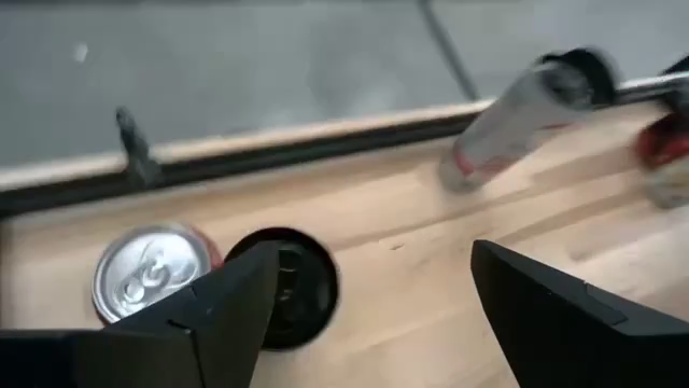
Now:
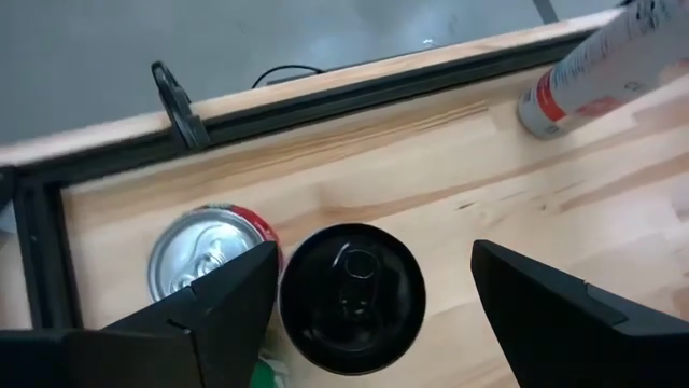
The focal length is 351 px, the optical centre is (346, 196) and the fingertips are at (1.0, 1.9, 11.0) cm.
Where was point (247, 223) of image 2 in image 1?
[195, 236]
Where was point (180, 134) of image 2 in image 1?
[136, 173]
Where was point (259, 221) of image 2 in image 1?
[207, 240]
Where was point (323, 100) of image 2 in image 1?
[270, 151]
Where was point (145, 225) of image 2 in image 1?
[91, 254]
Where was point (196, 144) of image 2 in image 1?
[150, 183]
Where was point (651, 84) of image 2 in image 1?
[529, 146]
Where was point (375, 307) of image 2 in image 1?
[297, 296]
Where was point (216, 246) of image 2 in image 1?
[164, 253]
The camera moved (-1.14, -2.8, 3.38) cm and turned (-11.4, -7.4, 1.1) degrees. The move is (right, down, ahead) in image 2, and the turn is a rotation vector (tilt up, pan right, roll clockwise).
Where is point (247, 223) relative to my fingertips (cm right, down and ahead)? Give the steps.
Same point in image 1: (195, 236)
Lens distortion: small
Corrected for the turn = (195, 236) rotated by (11.4, 7.4, -1.1) degrees = (247, 168)
Disparity in y = 168 - 223 = -55 px
Pixels from centre = 168 - 196 = -28 px
Depth = (focal length * move down - pixels from centre * move ahead) / disparity = (351 * (-2.8) - (-28) * 3.38) / (-55) = (-982.8 - (-94.64)) / (-55) = -888.16 / (-55) = 16.1 cm
Right of the camera = (x - centre x) * depth / focal length = (247 - 346) * 16.1 / 351 = -4.5 cm
Down from the camera = (y - centre y) * depth / focal length = (223 - 196) * 16.1 / 351 = 1.2 cm
From the fingertips = (right, down, depth) - fingertips = (-4.5, 1.2, 16.1) - (1.0, 1.9, 11.0) = (-5.5, -0.7, 5.1) cm
Between the fingers? no
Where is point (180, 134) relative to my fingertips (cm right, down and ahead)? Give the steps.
Same point in image 1: (136, 173)
Lens distortion: small
Corrected for the turn = (136, 173) rotated by (11.4, 7.4, -1.1) degrees = (187, 108)
Disparity in y = 108 - 134 = -26 px
Pixels from centre = 108 - 196 = -88 px
Depth = (focal length * move down - pixels from centre * move ahead) / disparity = (351 * (-2.8) - (-88) * 3.38) / (-26) = (-982.8 - (-297.44)) / (-26) = -685.36 / (-26) = 26.4 cm
Right of the camera ~ -12.6 cm
Down from the camera ~ -4.8 cm
From the fingertips = (right, down, depth) - fingertips = (-12.6, -4.8, 26.4) - (1.0, 1.9, 11.0) = (-13.6, -6.7, 15.4) cm
Between the fingers? no
